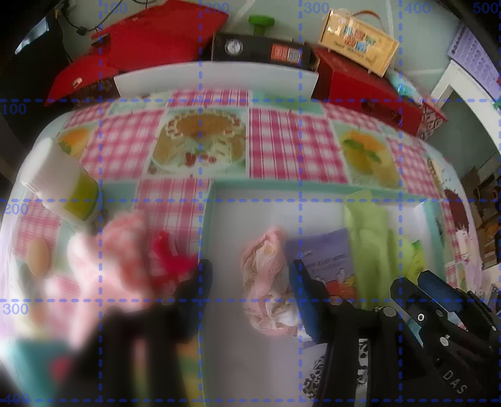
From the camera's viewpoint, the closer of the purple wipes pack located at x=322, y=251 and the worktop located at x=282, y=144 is the purple wipes pack.
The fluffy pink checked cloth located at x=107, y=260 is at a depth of 12cm.
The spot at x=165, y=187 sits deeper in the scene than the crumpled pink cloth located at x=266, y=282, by 7cm.
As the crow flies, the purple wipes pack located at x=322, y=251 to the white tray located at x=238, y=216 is 8cm.
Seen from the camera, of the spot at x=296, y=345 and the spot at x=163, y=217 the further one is the spot at x=163, y=217.
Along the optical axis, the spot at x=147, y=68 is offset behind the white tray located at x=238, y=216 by 7cm.
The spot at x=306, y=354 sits 13cm from the camera.
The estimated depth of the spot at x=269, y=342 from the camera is 14cm.
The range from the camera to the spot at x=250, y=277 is 14cm.
